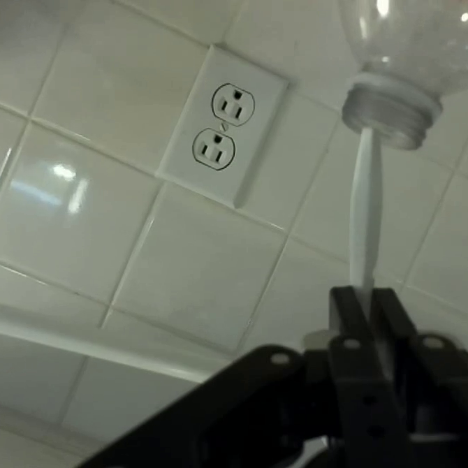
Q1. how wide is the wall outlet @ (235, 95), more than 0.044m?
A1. yes

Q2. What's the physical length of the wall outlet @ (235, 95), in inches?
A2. 4.4in

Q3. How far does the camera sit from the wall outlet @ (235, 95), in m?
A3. 0.409m

